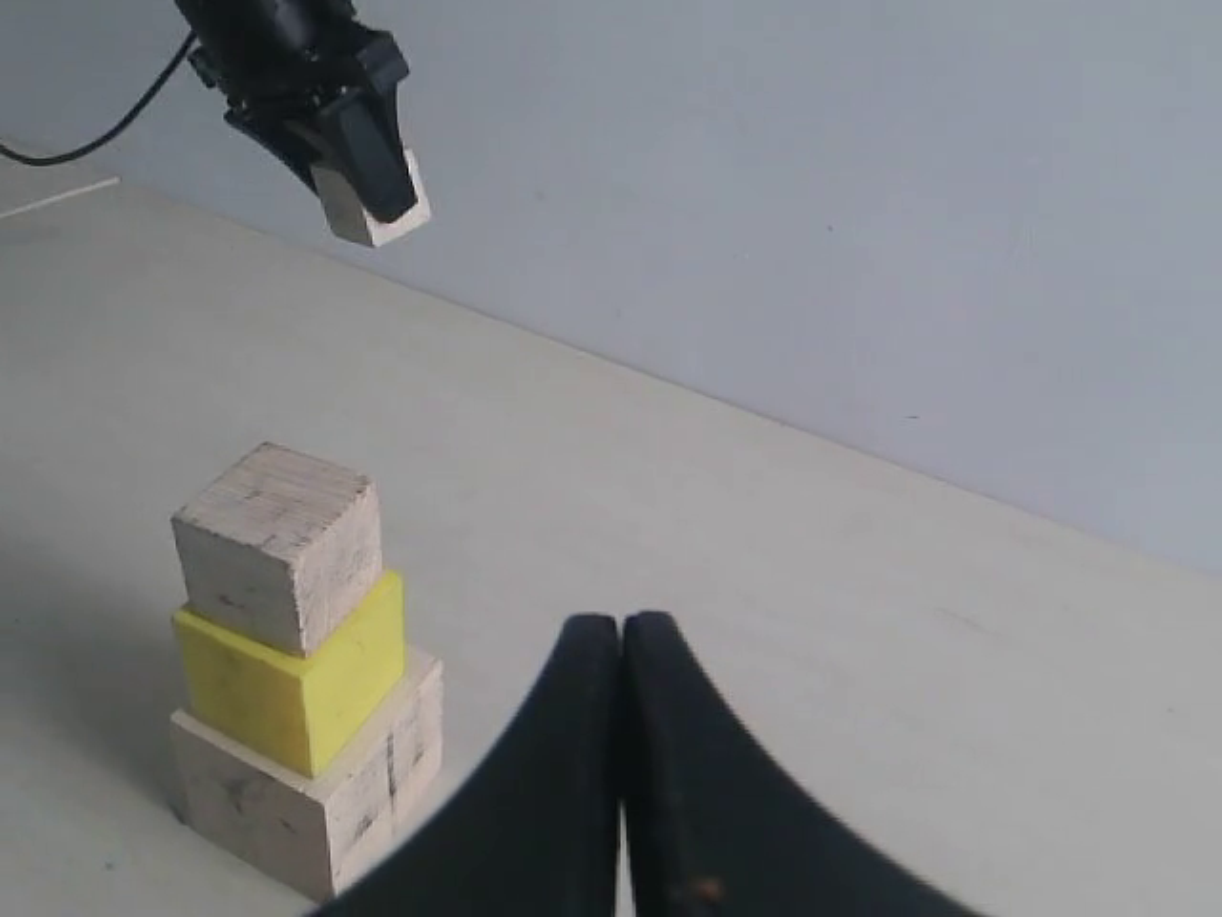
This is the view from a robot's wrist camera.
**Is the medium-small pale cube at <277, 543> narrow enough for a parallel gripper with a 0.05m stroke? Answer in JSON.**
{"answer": false}

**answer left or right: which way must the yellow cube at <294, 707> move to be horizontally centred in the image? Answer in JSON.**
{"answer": "right"}

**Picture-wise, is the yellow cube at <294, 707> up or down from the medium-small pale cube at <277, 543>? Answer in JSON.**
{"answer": "down"}

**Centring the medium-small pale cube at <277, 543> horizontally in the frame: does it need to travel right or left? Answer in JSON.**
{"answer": "right"}

